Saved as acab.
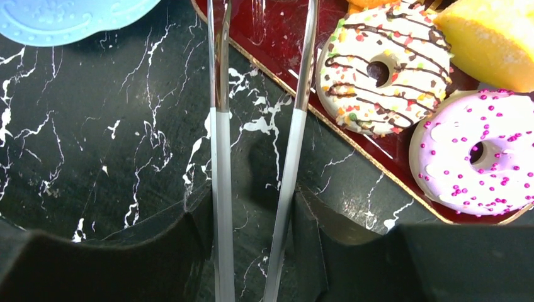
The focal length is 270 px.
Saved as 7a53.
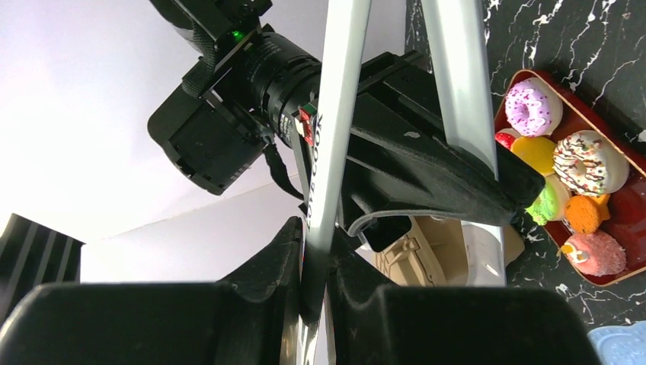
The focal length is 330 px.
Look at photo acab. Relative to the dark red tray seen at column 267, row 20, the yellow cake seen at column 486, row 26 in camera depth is closer.
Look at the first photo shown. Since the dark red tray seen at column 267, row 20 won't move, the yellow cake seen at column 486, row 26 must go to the left in the image to meet it.
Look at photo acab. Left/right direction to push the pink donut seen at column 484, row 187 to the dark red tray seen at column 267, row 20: left.
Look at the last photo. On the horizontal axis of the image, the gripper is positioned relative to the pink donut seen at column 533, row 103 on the left.
